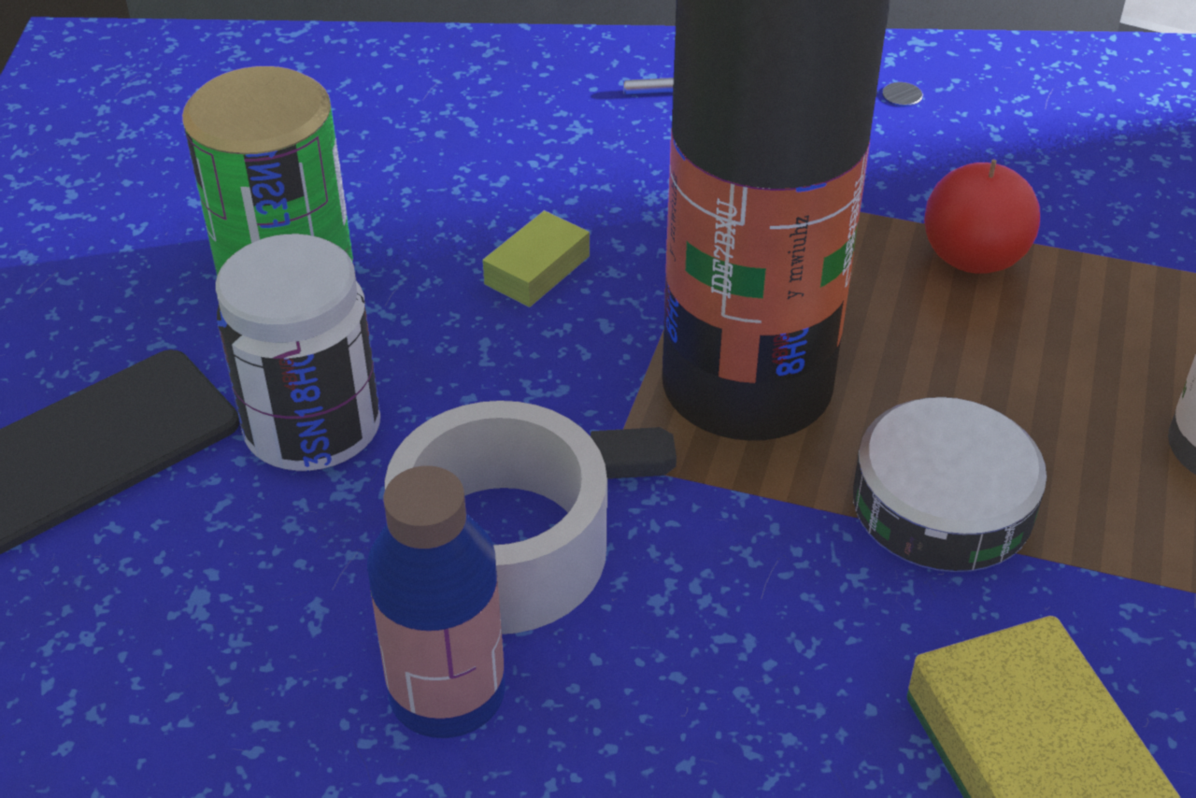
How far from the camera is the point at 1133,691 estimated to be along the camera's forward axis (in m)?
0.676

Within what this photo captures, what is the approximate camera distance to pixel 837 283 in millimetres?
730

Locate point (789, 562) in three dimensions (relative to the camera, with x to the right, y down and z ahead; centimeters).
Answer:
(8.8, 7.5, 72.7)

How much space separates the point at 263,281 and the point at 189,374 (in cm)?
11.4

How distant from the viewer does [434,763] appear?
652mm

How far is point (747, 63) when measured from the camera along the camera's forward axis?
2.072ft

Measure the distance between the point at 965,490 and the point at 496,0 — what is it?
722 millimetres

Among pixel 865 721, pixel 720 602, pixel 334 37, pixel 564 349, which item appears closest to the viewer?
pixel 865 721

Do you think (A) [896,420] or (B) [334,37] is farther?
(B) [334,37]

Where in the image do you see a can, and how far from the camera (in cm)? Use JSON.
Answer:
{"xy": [948, 484], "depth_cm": 71.3}

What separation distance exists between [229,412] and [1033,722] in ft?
1.336

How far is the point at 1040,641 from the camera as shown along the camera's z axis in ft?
2.161

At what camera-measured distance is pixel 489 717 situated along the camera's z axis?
0.665 metres

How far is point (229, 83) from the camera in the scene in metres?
0.809

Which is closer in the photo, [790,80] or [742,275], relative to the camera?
[790,80]

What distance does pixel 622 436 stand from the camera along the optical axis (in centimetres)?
76.6

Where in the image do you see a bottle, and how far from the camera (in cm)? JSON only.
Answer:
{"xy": [436, 606], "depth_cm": 59.9}

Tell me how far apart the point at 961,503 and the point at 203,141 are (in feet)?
1.321

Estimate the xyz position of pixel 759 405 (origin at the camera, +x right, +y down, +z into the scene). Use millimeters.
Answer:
(78, 3, 763)
